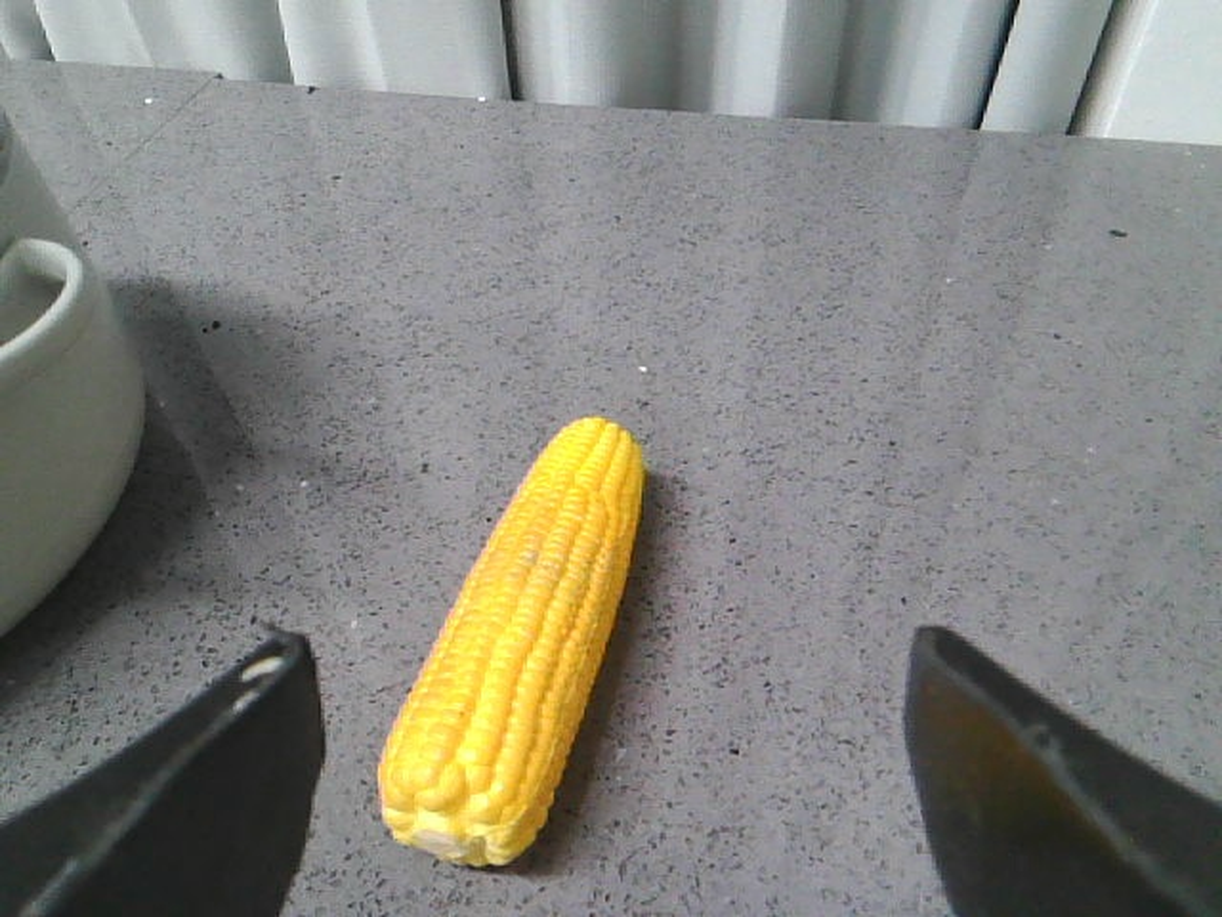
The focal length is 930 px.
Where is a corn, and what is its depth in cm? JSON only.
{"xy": [489, 717], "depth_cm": 24.7}
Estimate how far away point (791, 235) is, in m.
0.496
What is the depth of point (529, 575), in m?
0.279
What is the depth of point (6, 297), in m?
0.271
